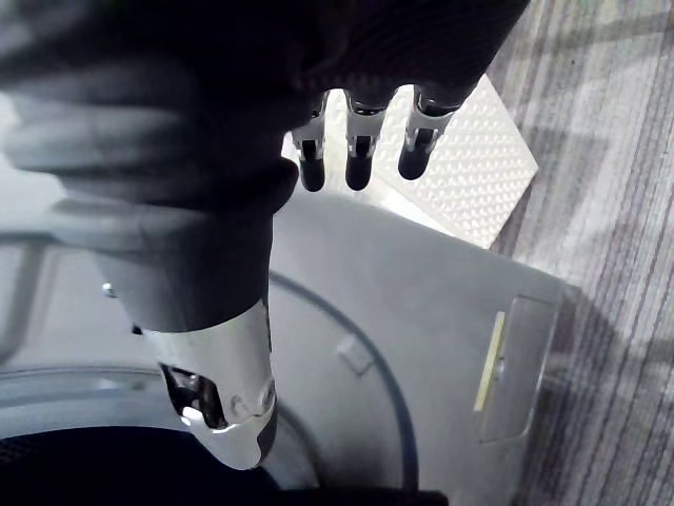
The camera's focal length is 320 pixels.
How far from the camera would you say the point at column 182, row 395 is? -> 0.074 m.
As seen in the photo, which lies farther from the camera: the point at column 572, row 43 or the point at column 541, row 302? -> It's the point at column 572, row 43.
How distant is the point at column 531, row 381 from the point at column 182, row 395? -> That's roughly 0.419 m.
